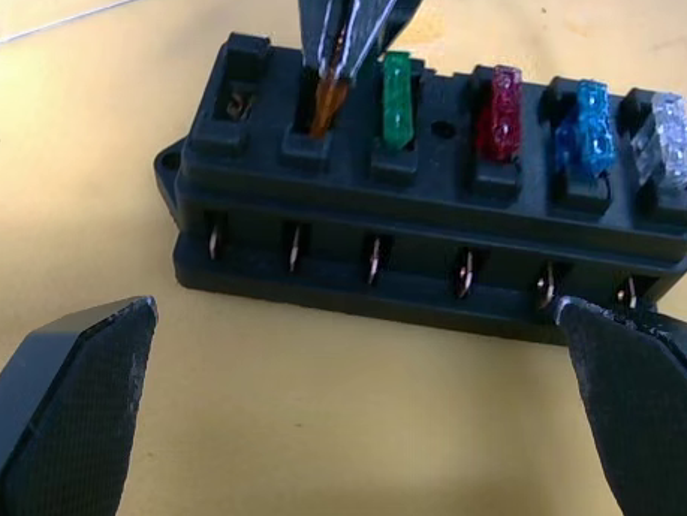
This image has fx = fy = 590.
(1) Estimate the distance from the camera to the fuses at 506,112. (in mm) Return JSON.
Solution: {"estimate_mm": 110}
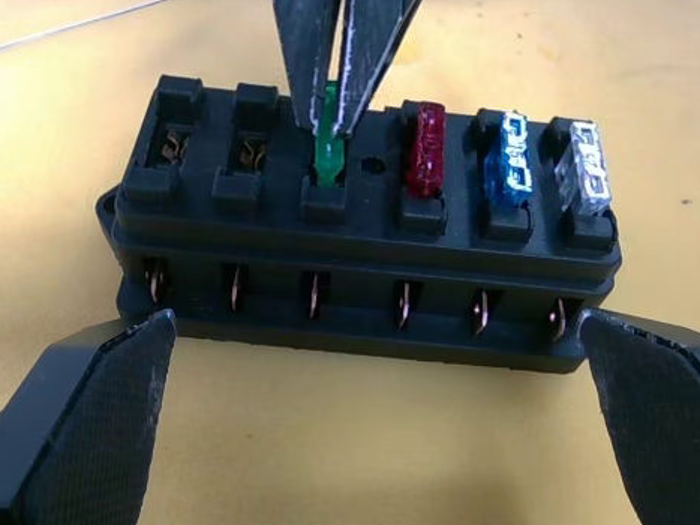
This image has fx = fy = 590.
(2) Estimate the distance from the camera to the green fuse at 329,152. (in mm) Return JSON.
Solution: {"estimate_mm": 104}
